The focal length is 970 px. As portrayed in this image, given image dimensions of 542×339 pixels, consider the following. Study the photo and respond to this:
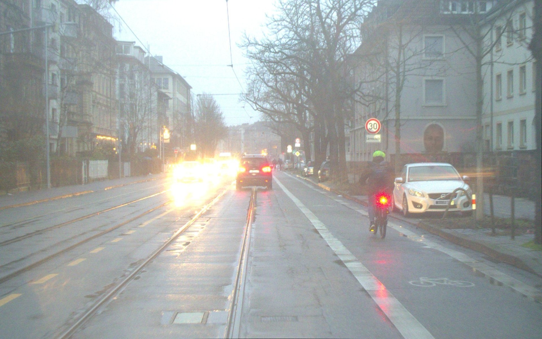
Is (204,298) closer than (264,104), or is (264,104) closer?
(204,298)

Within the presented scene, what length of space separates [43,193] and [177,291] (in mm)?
38229

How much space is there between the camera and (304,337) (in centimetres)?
863

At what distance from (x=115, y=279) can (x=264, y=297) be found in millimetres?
2820

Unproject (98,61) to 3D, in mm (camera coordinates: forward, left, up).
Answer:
(67838, 11942, 7281)

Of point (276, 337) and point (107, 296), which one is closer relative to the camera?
point (276, 337)

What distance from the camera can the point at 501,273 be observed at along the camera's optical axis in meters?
13.8

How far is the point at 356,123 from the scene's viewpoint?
37.1 m

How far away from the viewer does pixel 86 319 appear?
9.85 meters

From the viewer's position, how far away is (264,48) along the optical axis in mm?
57505

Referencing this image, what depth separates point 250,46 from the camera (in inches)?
2252

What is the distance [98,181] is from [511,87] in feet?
90.2

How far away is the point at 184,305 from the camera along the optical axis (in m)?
10.6

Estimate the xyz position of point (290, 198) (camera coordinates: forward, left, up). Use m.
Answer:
(37.11, -0.80, -1.24)

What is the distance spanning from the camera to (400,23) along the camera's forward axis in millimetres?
36590

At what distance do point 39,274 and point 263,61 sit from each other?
44962 millimetres

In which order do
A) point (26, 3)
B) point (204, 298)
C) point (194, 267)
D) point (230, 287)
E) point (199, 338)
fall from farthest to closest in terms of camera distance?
point (26, 3), point (194, 267), point (230, 287), point (204, 298), point (199, 338)

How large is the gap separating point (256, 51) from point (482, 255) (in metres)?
42.4

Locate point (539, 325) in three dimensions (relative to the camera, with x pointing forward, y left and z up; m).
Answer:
(9.44, -2.64, -1.55)

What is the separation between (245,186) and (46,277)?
34.9m

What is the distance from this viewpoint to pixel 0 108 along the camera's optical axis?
56.2m

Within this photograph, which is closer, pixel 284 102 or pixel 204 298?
pixel 204 298

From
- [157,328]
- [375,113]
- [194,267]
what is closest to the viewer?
[157,328]
